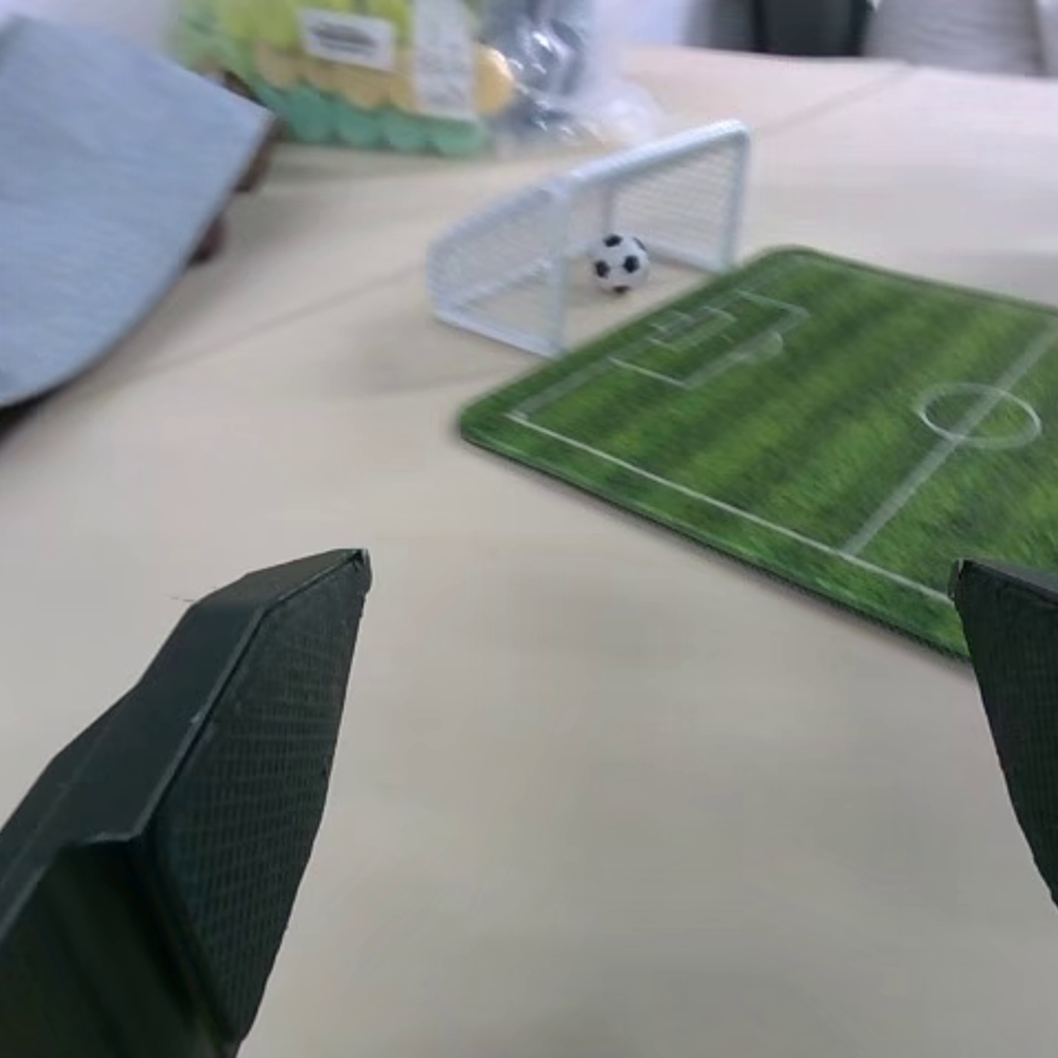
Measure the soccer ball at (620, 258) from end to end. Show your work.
Physical size ≈ 2.4 cm
Edges: (620, 234), (620, 294)
Size in the image = 294 − 234 = 60 px
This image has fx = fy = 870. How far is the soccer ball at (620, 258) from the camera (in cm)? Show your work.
Distance = focal length × physical size ÷ size in the image = 870 × 2.4 ÷ 60 = 34.8 cm
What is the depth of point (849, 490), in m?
0.22
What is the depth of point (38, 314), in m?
0.27
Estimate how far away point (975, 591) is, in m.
0.10
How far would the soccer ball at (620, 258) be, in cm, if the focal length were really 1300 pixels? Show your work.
Distance = focal length × physical size ÷ size in the image = 1300 × 2.4 ÷ 60 = 52.0 cm
